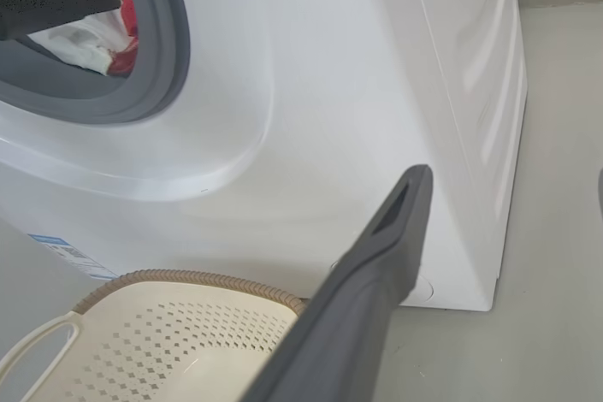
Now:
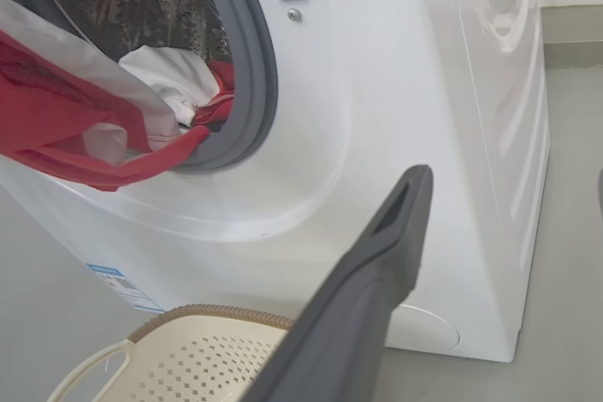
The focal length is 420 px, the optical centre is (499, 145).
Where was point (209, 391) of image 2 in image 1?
[175, 358]
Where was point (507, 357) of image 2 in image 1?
[485, 305]
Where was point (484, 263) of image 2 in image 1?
[450, 210]
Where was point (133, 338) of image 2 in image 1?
[78, 309]
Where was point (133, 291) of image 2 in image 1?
[84, 260]
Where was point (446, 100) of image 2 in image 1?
[384, 14]
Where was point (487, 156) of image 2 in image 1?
[447, 89]
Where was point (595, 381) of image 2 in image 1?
[577, 326]
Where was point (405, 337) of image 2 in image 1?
hidden
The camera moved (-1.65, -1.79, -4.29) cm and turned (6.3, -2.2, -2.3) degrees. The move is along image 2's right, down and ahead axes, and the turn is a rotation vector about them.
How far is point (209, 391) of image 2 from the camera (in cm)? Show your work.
Match in image 1: (175, 358)
Lens distortion: too large to triangulate
Estimated depth ~ 52.1 cm
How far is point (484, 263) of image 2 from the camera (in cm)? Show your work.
Match in image 1: (450, 210)
Lens distortion: small
Without the rotation = (450, 210) rotated by (-6.3, 2.2, 2.3) degrees = (462, 256)
Disparity in x = 462 - 484 = -22 px
Pixels from centre = 462 - 499 = -37 px
Depth = (focal length * move right - pixels from centre * move ahead) / disparity = (420 * (-1.65) - (-37) * (-4.29)) / (-22) = (-693 - 158.73) / (-22) = -851.73 / (-22) = 38.7 cm
